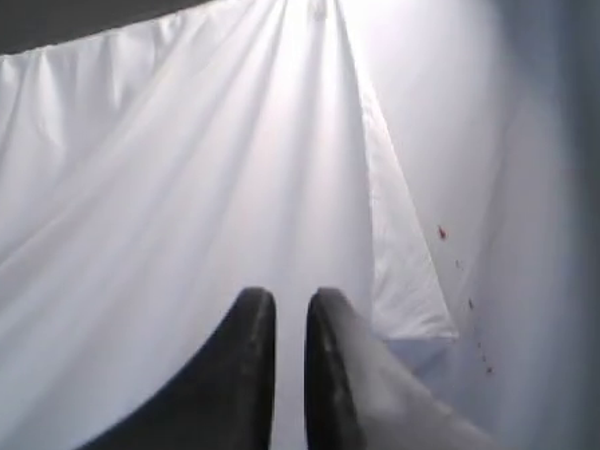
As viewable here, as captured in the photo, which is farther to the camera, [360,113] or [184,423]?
[360,113]

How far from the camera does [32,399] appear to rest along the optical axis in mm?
1187

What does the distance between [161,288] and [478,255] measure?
58.9 cm

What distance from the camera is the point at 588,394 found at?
1220 mm

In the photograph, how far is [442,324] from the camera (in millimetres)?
1205

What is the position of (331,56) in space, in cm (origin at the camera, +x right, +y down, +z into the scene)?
(5.8, -31.2, 121.0)

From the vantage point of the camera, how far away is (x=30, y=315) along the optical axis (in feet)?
3.964

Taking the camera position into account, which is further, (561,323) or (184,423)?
(561,323)

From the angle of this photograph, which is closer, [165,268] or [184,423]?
[184,423]

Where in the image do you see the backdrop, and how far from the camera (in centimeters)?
[123, 227], 120.8 centimeters

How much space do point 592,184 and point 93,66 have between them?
3.162 ft

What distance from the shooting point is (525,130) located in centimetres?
124.6

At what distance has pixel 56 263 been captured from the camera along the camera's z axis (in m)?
1.219

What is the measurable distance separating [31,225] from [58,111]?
0.223 metres

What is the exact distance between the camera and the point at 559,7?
121.9cm

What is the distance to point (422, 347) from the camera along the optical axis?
48.80 inches

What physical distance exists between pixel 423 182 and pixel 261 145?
12.25 inches

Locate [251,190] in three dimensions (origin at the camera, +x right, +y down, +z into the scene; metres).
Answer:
(-0.090, -0.063, 1.206)
